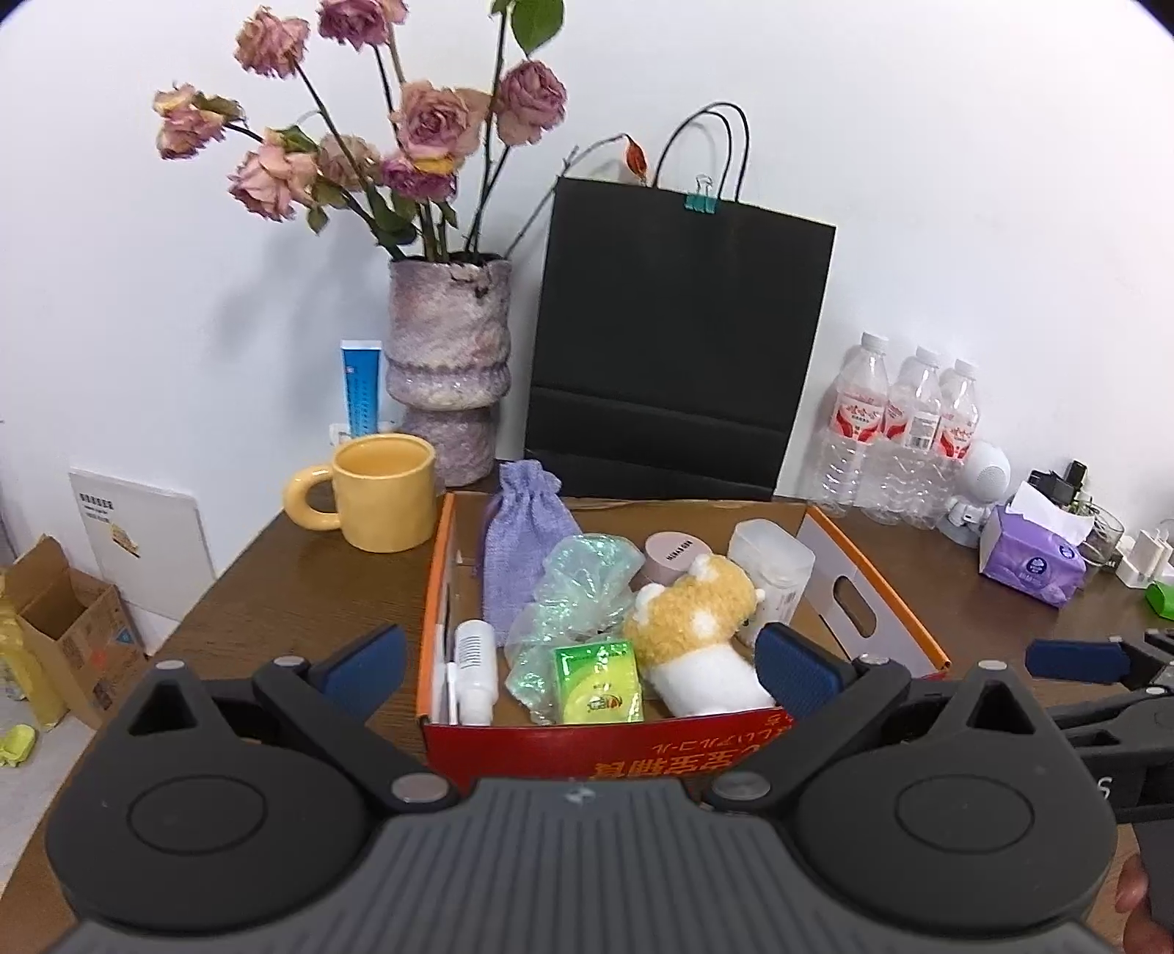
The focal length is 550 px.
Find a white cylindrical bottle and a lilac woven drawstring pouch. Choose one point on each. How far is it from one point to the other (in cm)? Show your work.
White cylindrical bottle: at (474, 665), depth ≈ 32.7 cm
Lilac woven drawstring pouch: at (523, 536), depth ≈ 40.1 cm
Difference in the image plane ≈ 7.9 cm
Depth difference = 40.1 - 32.7 = 7.4 cm
Straight-line distance = sqrt(difference in the image plane^2 + depth difference^2) = sqrt(7.9^2 + 7.4^2) = 10.8 cm
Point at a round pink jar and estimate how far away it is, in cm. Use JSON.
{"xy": [670, 551], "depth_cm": 42.4}
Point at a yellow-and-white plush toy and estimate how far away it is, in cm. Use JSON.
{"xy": [698, 646], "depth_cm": 31.8}
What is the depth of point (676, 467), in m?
0.529
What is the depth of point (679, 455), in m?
0.523
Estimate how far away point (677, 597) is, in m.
0.333
